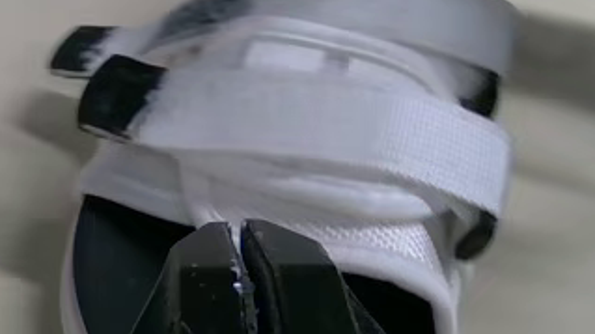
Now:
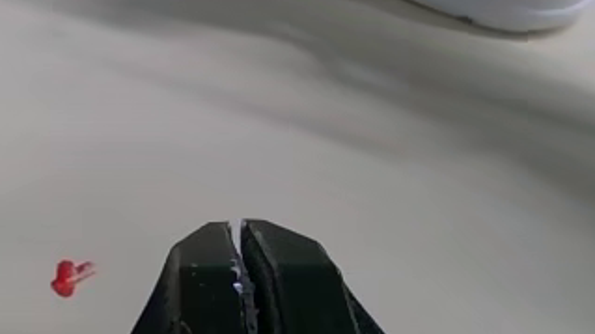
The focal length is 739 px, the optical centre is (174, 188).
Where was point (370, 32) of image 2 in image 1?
out of view
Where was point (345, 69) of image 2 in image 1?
hidden
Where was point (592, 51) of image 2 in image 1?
hidden
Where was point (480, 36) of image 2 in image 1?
out of view
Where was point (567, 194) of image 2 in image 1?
hidden
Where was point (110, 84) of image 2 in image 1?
out of view
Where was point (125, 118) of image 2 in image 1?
out of view
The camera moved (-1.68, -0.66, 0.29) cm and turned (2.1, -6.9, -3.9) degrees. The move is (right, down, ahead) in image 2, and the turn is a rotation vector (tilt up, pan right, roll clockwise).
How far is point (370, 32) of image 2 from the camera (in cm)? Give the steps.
Match in image 1: out of view, so can't triangulate
Estimated depth ≈ 31.3 cm
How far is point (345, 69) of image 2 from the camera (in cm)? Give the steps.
Match in image 1: hidden, so can't triangulate
Estimated depth ≈ 29.3 cm
